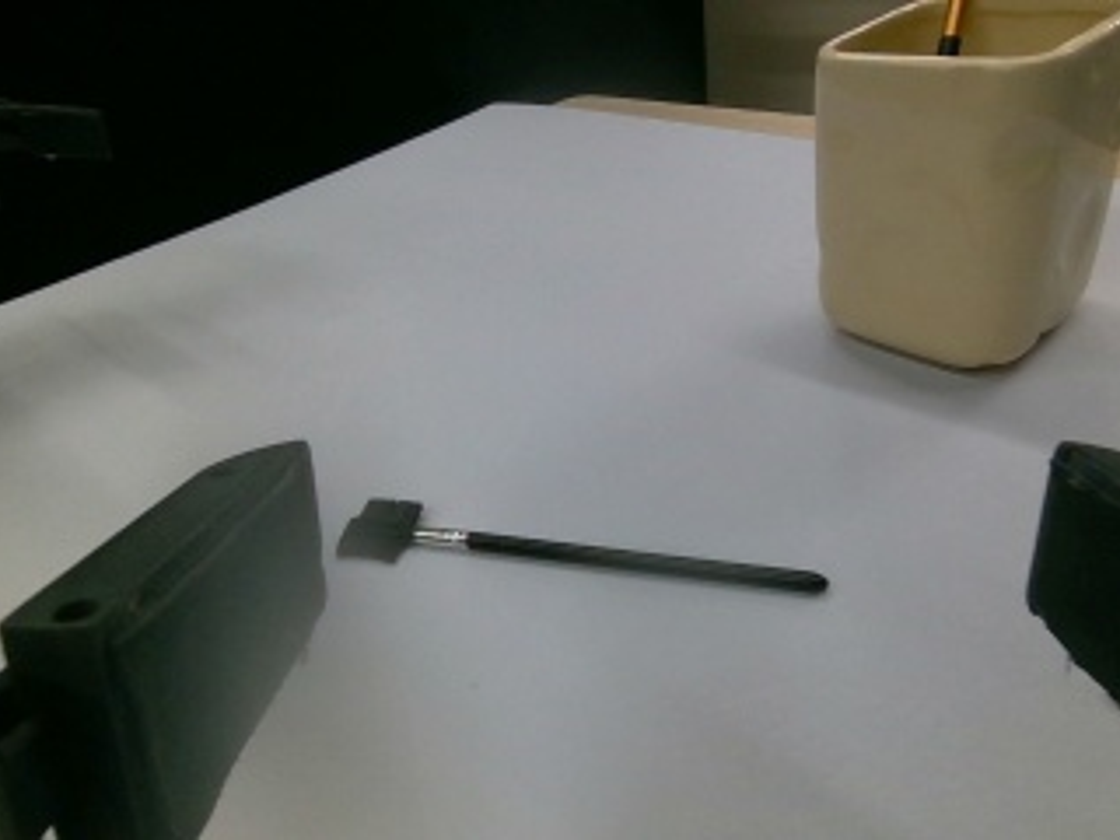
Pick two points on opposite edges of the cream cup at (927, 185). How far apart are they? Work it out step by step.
Real size: about 9.6 cm
Endpoints: (817, 185), (1111, 185)
Size in pixels = 1111 - 817 = 294 px
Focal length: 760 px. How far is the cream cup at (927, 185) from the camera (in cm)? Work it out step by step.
Depth = focal length * real size / size in pixels = 760 * 9.6 / 294 = 24.8 cm
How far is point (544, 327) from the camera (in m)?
0.36
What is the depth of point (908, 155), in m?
0.24
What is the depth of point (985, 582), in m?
0.21
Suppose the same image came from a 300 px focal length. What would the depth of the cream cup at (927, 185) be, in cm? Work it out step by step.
Depth = focal length * real size / size in pixels = 300 * 9.6 / 294 = 9.8 cm
